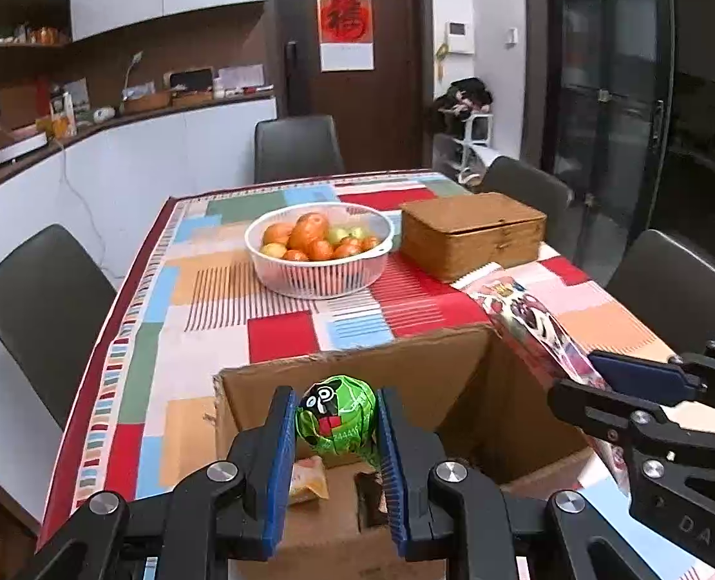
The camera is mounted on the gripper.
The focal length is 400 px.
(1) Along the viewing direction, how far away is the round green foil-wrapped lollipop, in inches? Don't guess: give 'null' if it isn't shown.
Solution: 4.2
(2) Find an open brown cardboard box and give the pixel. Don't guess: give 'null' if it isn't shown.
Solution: [330, 552]
